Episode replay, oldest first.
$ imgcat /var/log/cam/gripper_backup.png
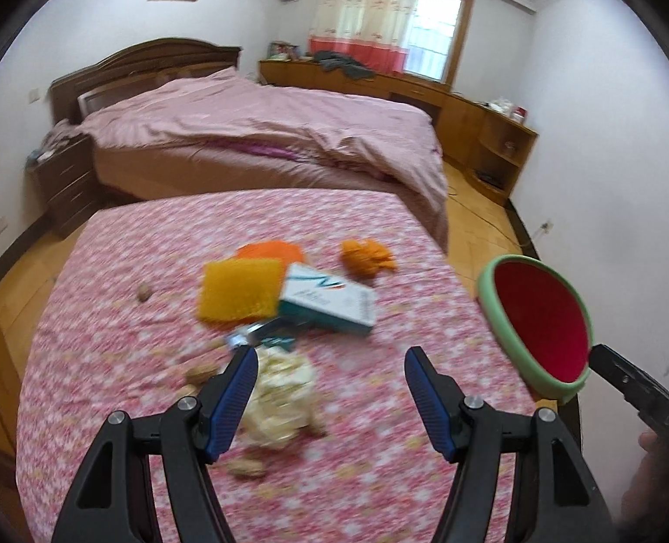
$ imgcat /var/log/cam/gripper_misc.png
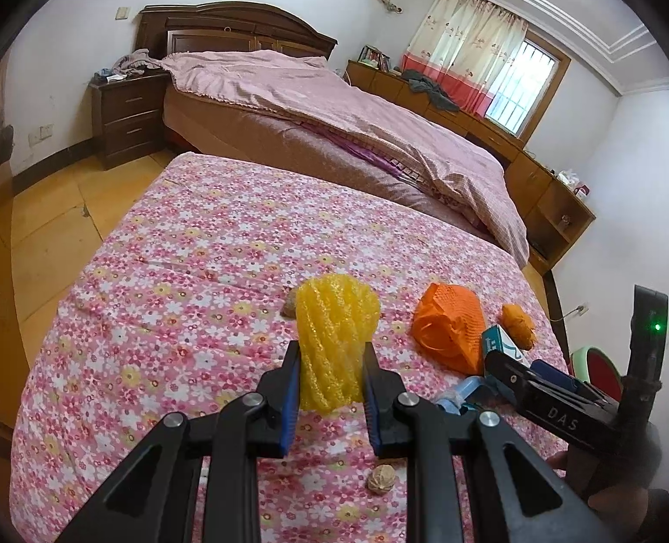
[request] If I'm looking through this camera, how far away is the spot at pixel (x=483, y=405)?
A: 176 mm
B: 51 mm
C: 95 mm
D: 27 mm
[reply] A
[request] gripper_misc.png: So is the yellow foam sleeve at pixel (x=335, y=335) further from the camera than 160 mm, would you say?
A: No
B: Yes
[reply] A
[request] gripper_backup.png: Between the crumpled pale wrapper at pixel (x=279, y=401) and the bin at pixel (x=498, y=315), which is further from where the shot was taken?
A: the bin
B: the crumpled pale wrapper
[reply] A
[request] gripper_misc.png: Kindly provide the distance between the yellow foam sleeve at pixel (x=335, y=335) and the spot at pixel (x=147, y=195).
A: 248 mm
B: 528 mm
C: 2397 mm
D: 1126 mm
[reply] A
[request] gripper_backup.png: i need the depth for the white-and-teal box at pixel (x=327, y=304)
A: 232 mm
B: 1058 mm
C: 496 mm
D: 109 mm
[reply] A
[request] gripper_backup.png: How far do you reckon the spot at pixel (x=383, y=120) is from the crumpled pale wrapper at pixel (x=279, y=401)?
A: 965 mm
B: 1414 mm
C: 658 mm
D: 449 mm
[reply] B
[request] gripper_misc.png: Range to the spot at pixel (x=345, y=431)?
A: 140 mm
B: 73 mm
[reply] A
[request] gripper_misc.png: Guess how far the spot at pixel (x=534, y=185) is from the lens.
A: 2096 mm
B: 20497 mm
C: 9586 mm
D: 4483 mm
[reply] A
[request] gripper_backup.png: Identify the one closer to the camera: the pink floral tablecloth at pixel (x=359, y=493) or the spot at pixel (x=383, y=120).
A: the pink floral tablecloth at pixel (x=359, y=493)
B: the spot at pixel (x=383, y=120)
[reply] A
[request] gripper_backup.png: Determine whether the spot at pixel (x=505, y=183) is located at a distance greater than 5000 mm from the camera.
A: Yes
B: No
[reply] B
